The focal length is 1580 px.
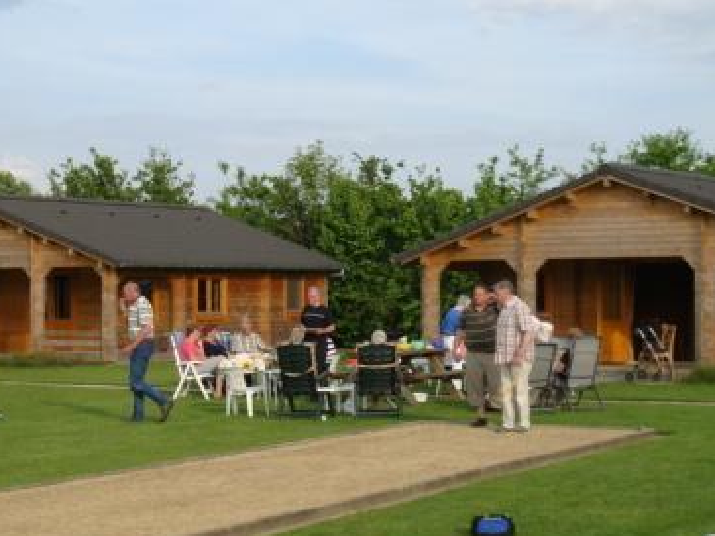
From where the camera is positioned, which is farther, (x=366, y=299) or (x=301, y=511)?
(x=366, y=299)

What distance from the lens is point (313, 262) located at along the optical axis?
4479 centimetres

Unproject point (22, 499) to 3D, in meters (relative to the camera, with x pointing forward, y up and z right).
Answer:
(12.17, -1.80, -2.60)

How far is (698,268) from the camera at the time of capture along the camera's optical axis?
30297mm

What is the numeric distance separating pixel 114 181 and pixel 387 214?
1950 centimetres

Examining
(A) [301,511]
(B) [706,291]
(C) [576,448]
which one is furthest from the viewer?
(B) [706,291]

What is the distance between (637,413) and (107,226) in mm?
23349

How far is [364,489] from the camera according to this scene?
488 inches

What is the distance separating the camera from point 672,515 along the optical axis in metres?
11.3

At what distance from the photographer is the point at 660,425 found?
18.9m

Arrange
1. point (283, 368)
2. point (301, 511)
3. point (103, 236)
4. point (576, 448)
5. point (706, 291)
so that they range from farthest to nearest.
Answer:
1. point (103, 236)
2. point (706, 291)
3. point (283, 368)
4. point (576, 448)
5. point (301, 511)

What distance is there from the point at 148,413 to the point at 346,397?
2697 millimetres

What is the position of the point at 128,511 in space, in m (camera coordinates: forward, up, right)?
(11.41, -1.77, -1.66)

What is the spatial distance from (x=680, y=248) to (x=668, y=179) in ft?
9.77

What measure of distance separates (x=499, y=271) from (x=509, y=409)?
1990 centimetres

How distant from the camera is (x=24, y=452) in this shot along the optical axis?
53.0 feet

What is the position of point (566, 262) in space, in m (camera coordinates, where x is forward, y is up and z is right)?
(34.43, 0.13, 4.54)

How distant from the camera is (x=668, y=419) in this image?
19823mm

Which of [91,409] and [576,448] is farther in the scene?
[91,409]

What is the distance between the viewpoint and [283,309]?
146 feet

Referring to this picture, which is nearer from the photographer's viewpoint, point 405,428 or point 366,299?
point 405,428

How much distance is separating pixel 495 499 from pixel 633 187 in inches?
767

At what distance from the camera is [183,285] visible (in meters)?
40.8
